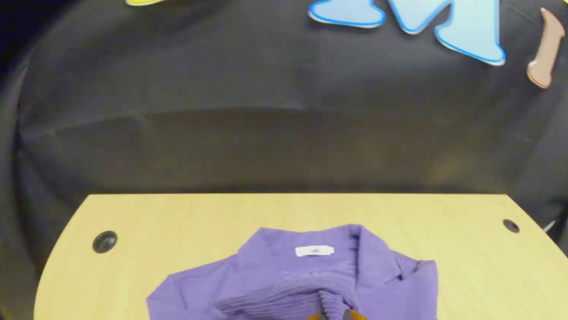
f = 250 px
table position in the image: column 493, row 282
distance from camera to the spot at column 503, row 242: 325 mm
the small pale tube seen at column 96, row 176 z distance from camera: no small pale tube in this image
